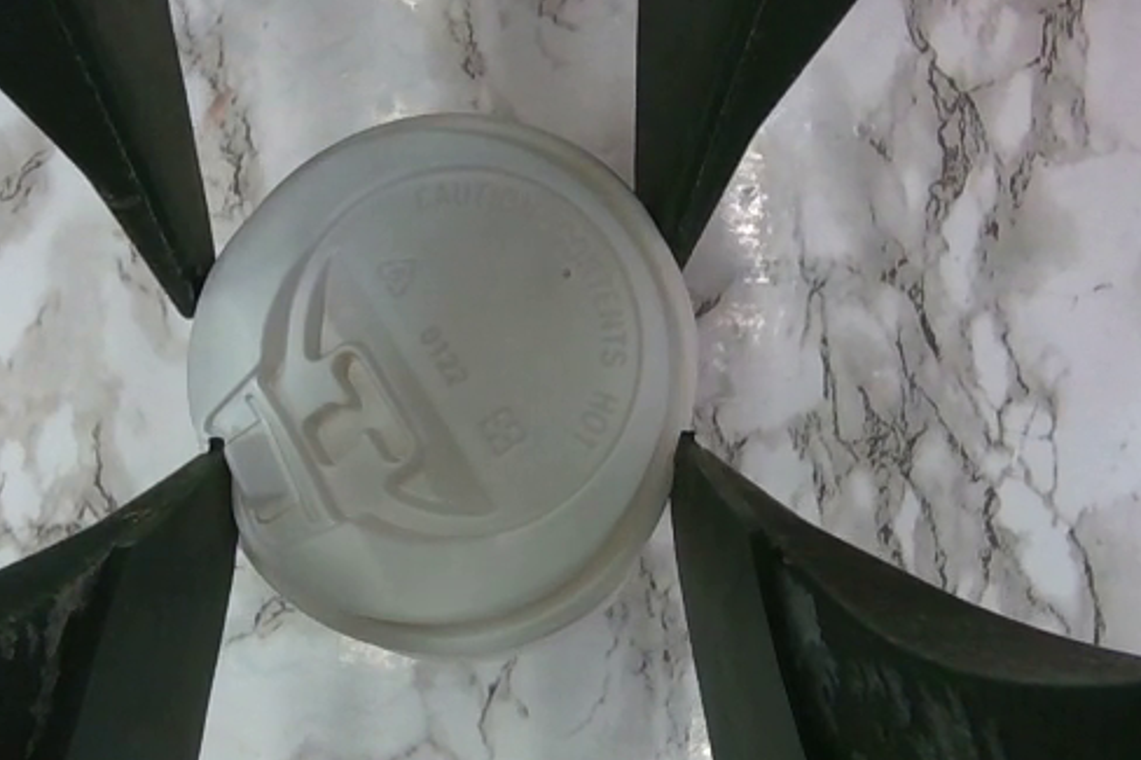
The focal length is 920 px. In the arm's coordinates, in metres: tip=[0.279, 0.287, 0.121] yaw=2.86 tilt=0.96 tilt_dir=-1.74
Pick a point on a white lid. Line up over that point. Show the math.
White lid: pixel (443, 340)
Where the gripper would land: (455, 476)
Gap right in the image ≈ 0.000 m
Gap up in the image ≈ 0.022 m
Image right, in the arm's axes = (cos(yaw), sin(yaw)) = (cos(2.86), sin(2.86)) = (-0.961, 0.278)
Image up, in the arm's axes = (-sin(yaw), cos(yaw)) = (-0.278, -0.961)
Move = gap right * image right + gap up * image up = 0.000 * (-0.961, 0.278) + 0.022 * (-0.278, -0.961) = (-0.006, -0.021) m
Goal = tip + move = (0.279, 0.287) + (-0.006, -0.021) = (0.273, 0.266) m
Length of the move = sqrt((-0.006)^2 + (-0.021)^2) = 0.022 m
Lined up already (within 0.02 m)? 0.022 >= 0.02, so no
